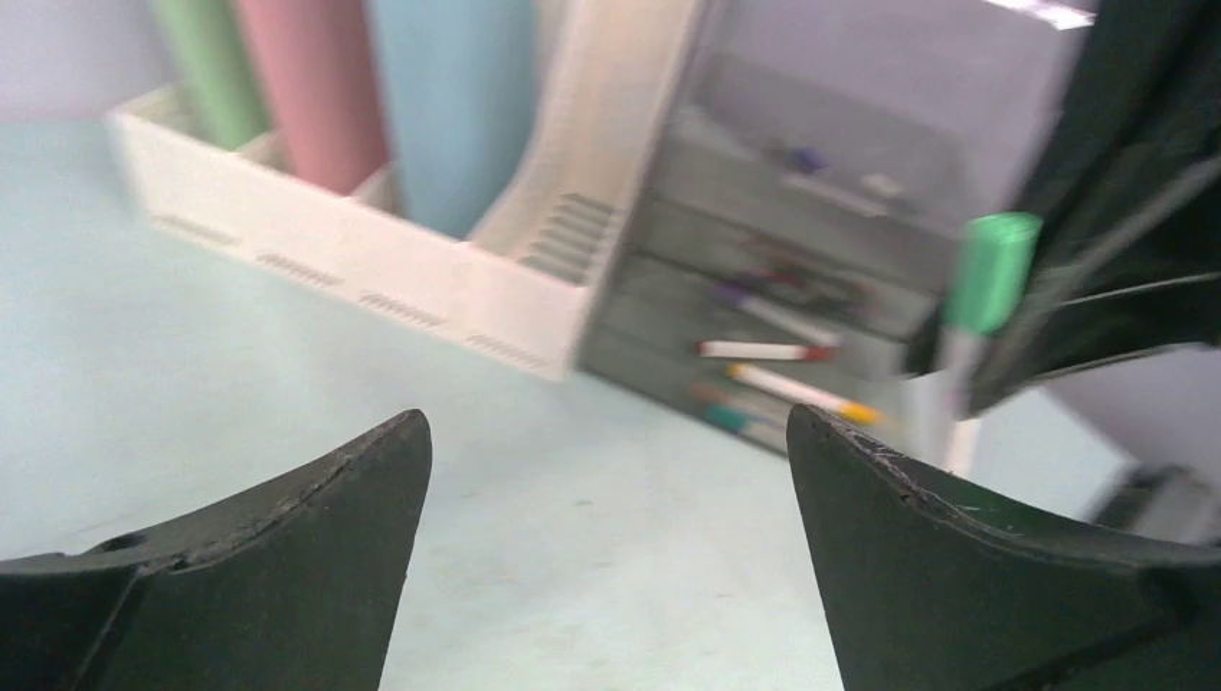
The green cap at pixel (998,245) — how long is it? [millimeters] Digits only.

30

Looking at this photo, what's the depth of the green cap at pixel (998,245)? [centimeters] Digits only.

14.8

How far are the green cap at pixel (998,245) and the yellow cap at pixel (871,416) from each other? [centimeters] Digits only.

38.3

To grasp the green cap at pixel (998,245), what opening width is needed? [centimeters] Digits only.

1.7

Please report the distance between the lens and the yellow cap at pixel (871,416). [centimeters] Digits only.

50.4

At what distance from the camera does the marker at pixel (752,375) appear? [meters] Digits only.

0.489

